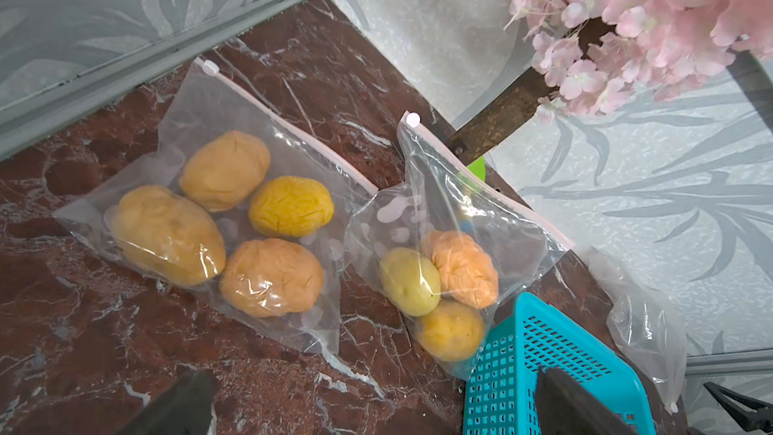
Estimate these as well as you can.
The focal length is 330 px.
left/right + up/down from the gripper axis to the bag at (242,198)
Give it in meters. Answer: Move 0.121 m left and 0.049 m down.
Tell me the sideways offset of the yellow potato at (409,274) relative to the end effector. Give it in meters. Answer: Looks like 0.038 m right.
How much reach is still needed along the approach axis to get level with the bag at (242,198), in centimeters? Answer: 21.3 cm forward.
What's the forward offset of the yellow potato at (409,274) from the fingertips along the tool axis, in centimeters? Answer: Around 21.0 cm forward.
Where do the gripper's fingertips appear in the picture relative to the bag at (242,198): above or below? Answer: The gripper's fingertips appear below the bag at (242,198) in the picture.
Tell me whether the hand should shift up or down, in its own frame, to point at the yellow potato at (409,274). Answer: Move the gripper down.
